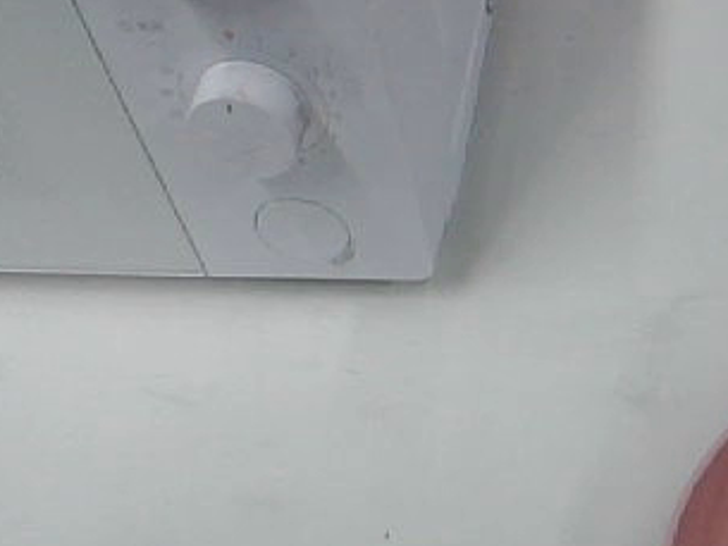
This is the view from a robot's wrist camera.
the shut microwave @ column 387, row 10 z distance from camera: 38.4 centimeters
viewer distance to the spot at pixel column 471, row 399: 44.1 centimeters
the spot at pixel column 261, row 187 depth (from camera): 43.6 centimeters
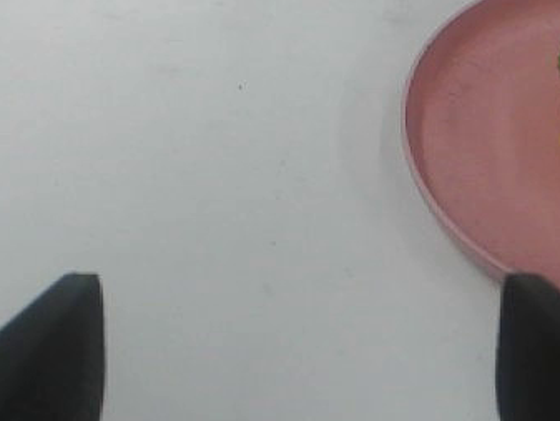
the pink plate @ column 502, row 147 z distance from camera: 42.0 centimeters
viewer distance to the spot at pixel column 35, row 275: 41.6 centimeters
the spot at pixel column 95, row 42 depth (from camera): 50.2 centimeters
